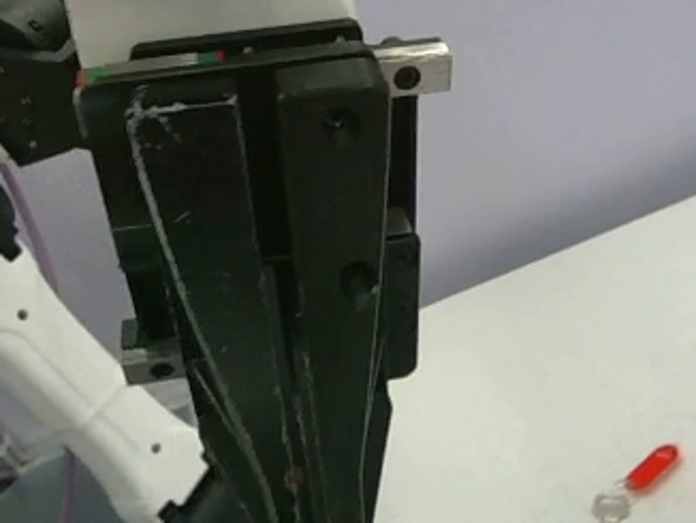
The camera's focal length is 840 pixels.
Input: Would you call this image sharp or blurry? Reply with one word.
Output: Blurry
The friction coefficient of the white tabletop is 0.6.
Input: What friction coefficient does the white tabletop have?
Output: The white tabletop has a friction coefficient of 0.6.
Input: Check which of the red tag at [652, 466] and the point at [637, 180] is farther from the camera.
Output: point at [637, 180]
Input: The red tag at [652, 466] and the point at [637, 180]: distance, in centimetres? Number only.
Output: 36.3
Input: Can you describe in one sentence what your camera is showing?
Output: A black two-fingered gripper fills much of the view above a white surface with a red key tag on it, with part of a white robot arm at the left.
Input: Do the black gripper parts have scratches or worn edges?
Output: Yes, the black gripper parts have visible pale scuffs along their edges.
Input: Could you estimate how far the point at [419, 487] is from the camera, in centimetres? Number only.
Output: 65.6
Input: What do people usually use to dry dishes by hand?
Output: A dish towel
